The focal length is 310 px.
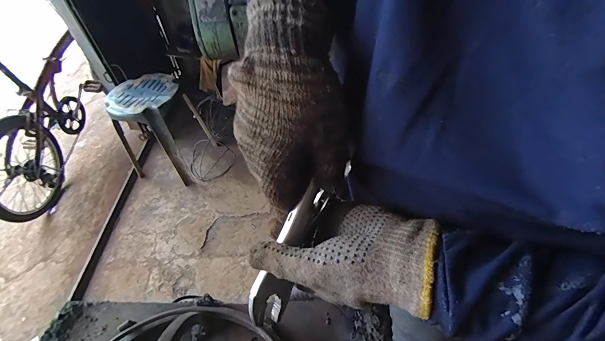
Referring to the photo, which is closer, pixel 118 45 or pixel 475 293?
pixel 475 293

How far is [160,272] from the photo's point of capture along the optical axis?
4.082 feet

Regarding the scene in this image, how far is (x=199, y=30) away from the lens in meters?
1.070

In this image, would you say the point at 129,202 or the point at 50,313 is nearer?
the point at 50,313

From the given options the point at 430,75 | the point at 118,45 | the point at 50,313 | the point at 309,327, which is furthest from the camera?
the point at 118,45

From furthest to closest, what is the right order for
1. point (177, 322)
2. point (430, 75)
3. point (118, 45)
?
point (118, 45)
point (177, 322)
point (430, 75)

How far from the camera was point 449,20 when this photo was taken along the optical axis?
0.551ft

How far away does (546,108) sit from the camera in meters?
0.151

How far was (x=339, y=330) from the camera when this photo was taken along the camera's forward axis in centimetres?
30.1

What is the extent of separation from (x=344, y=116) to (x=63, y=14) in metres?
1.540

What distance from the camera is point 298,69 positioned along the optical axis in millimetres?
214

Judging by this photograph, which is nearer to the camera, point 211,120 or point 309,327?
point 309,327

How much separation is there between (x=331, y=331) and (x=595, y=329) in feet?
0.649

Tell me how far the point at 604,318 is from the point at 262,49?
274mm

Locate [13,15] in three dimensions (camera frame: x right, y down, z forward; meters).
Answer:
(-1.201, -0.644, 1.282)

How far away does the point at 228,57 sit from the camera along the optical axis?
1486 mm

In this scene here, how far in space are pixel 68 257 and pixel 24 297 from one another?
19.5 centimetres

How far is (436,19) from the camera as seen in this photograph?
170mm

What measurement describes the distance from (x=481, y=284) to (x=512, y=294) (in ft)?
0.058

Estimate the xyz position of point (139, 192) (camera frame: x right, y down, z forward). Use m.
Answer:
(-0.798, 0.106, 1.511)

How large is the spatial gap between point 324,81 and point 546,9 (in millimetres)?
125

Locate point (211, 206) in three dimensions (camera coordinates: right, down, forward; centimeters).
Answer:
(-42.3, 16.6, 142.9)

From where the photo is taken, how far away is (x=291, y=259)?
9.42 inches
